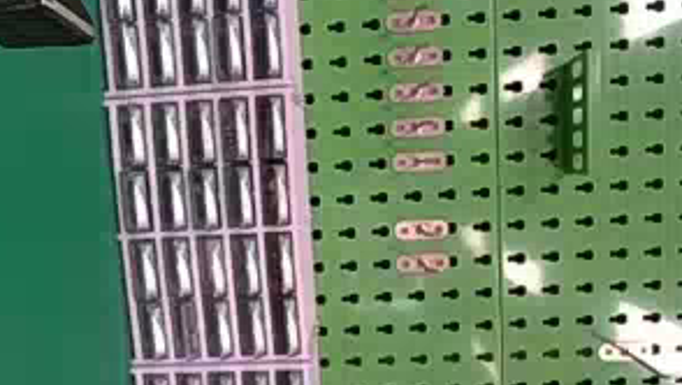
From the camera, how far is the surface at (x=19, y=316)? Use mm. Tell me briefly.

The surface at (x=19, y=316) has a depth from the camera of 427 mm.

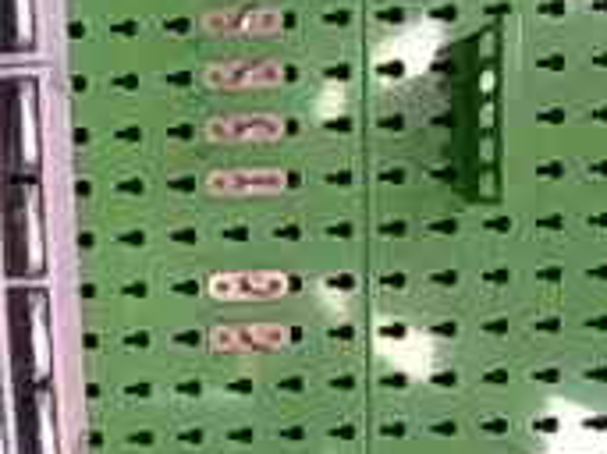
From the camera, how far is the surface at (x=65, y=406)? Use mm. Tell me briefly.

The surface at (x=65, y=406) has a depth from the camera of 589 mm.

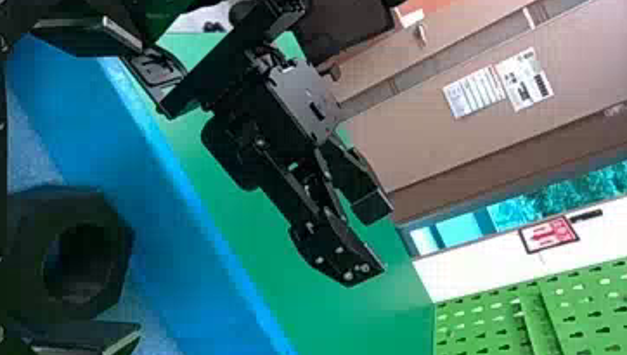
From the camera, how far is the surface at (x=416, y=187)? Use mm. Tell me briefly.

The surface at (x=416, y=187) has a depth from the camera of 2478 mm.

